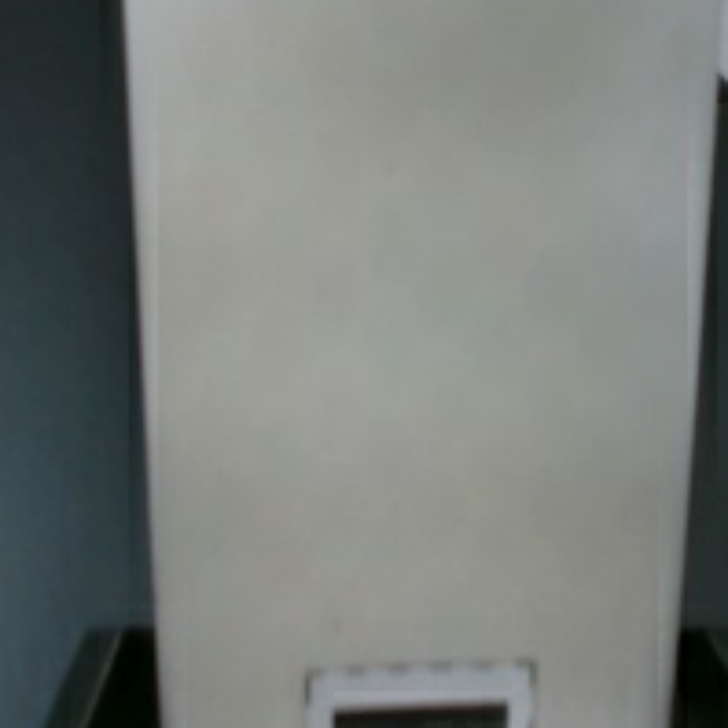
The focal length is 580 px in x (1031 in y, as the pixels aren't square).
Query: Calculate the distance from the surface at 34,520 to the surface at 23,435.
Result: 0.8 cm
Query: How far away does the surface at 5,579 sit from the point where this was shot?
Result: 9.8 cm
Query: Could you tell me how far apart the surface at 12,211 and the surface at 5,579 really are?
Result: 3.5 cm
Query: Are the camera and the surface at 79,454 less than 20 cm apart?
Result: yes
Query: What depth does the camera see the surface at 34,520 at?
Result: 9.6 cm
Query: Let me know the depth of the surface at 53,351.
Result: 9.3 cm
Query: Looking at this photo, what's the depth of the surface at 16,476?
Result: 9.5 cm
